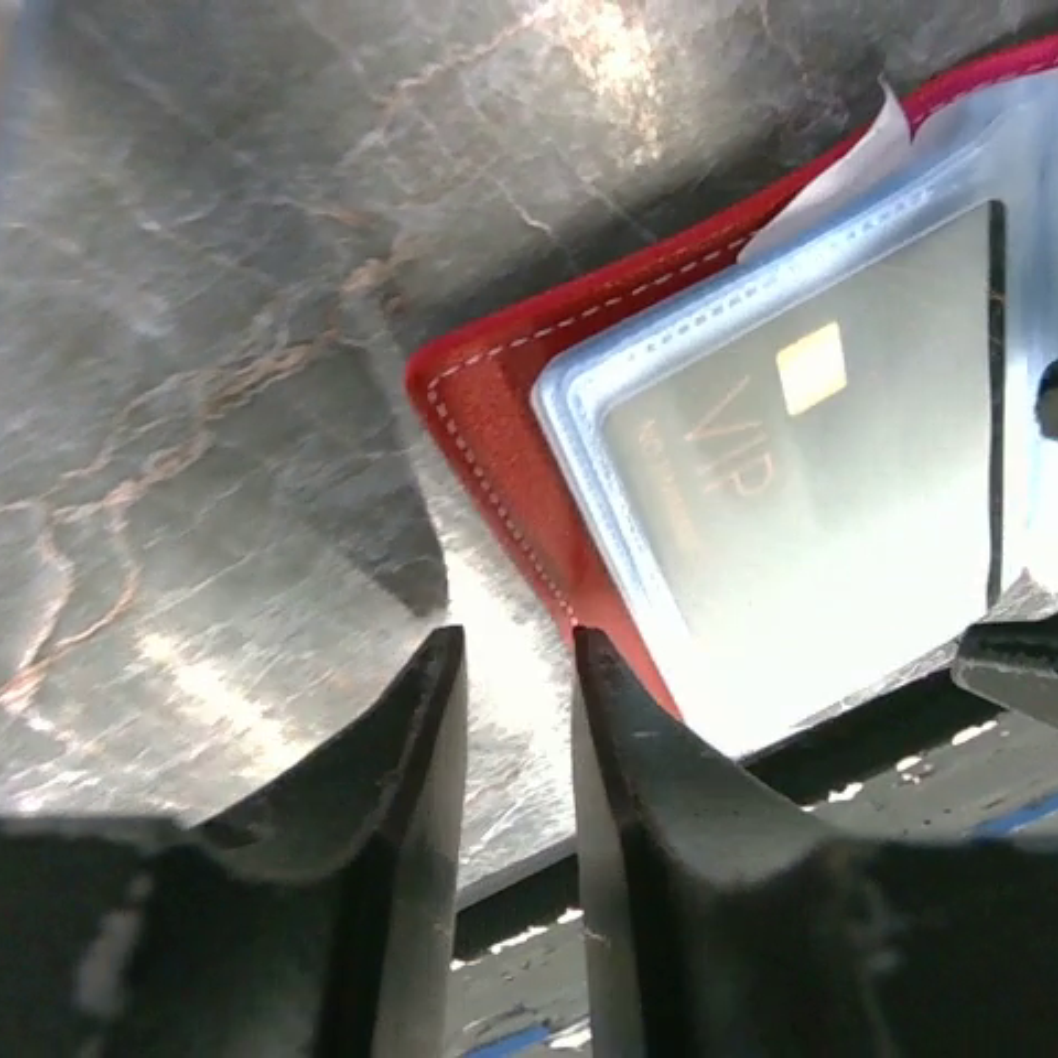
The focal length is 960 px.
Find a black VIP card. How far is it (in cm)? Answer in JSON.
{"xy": [810, 450], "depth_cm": 13.8}
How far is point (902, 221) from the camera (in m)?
0.117
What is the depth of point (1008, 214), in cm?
12.1
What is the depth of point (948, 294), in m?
0.126
